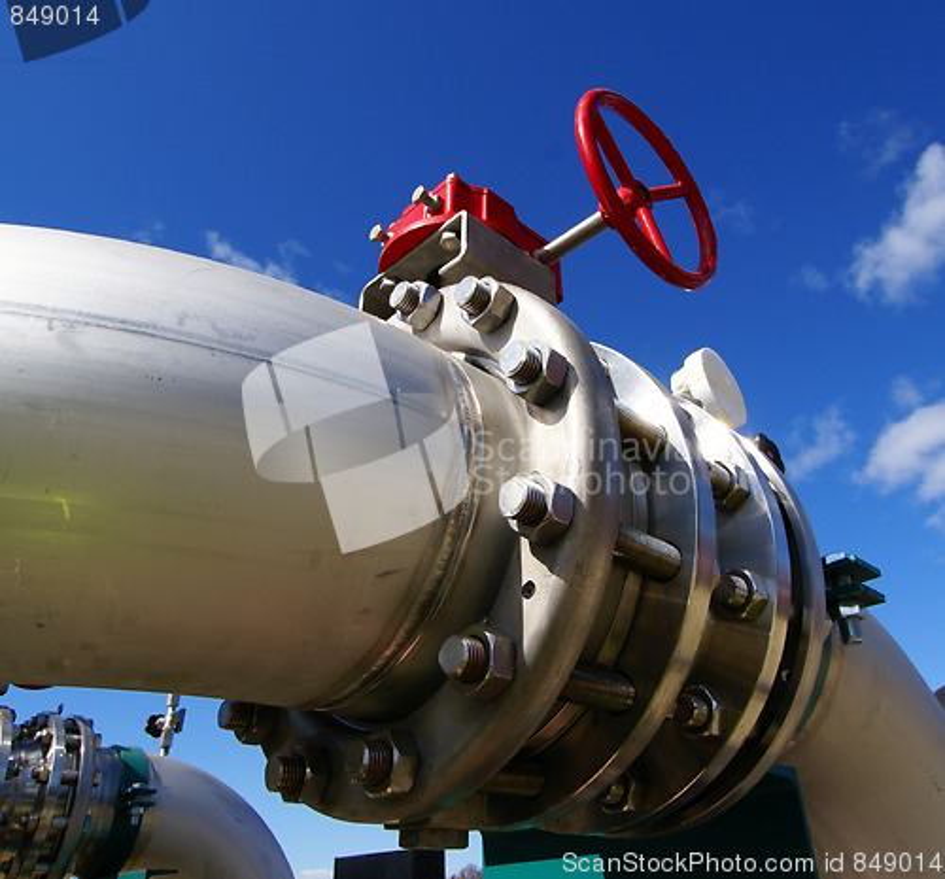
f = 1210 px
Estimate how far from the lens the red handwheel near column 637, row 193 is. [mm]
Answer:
1504 mm
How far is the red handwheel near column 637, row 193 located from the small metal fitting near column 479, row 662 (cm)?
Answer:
78.3 cm
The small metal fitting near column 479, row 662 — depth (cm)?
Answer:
91.1 cm
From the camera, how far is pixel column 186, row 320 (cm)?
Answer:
88.2 cm
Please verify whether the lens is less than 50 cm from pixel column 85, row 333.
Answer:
no
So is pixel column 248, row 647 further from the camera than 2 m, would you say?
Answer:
no
